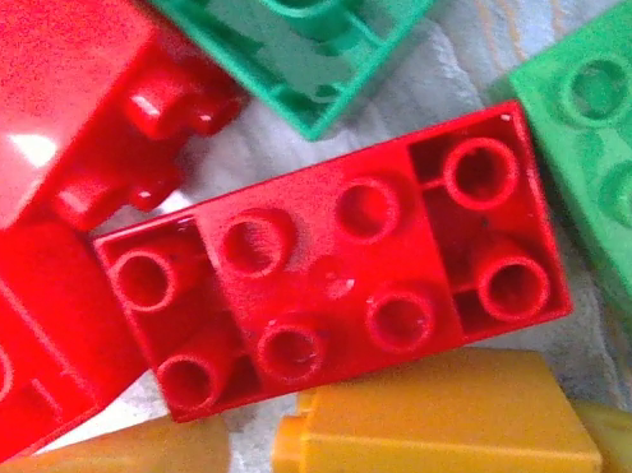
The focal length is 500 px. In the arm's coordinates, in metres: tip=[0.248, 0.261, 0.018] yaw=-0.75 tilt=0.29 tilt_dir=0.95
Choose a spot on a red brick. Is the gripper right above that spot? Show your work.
Red brick: at (337, 270)
Going straight down, the gripper lands at: (389, 428)
Gap right in the picture: about -0.006 m
Gap up in the picture: about 0.034 m
Picture right, in the arm's axes = (cos(yaw), sin(yaw)) = (cos(-0.75), sin(-0.75)) = (0.732, -0.682)
Picture up, in the arm's axes = (-sin(yaw), cos(yaw)) = (0.682, 0.732)
Move = gap right * picture right + gap up * picture up = -0.006 * (0.732, -0.682) + 0.034 * (0.682, 0.732) = (0.019, 0.029) m
New position = tip + move = (0.248, 0.261) + (0.019, 0.029) = (0.267, 0.290) m
Length of the move = sqrt(0.019^2 + 0.029^2) = 0.035 m
Lined up (within 0.02 m)? 0.035 >= 0.02, so no
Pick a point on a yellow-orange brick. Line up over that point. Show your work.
Yellow-orange brick: at (446, 445)
Going straight down, the gripper lands at: (389, 428)
Gap right in the picture: about 0.009 m
Gap up in the picture: about 0.014 m, after correcting for the viewing angle (in raw pixels, the point is below the landing spot)
Picture right, in the arm's axes = (cos(yaw), sin(yaw)) = (cos(-0.75), sin(-0.75)) = (0.732, -0.682)
Picture up, in the arm's axes = (-sin(yaw), cos(yaw)) = (0.682, 0.732)
Move = gap right * picture right + gap up * picture up = 0.009 * (0.732, -0.682) + 0.014 * (0.682, 0.732) = (0.016, 0.004) m
New position = tip + move = (0.248, 0.261) + (0.016, 0.004) = (0.264, 0.265) m
Length of the move = sqrt(0.016^2 + 0.004^2) = 0.016 m
Lined up before moving (within 0.02 m)? 0.016 < 0.02, so yes
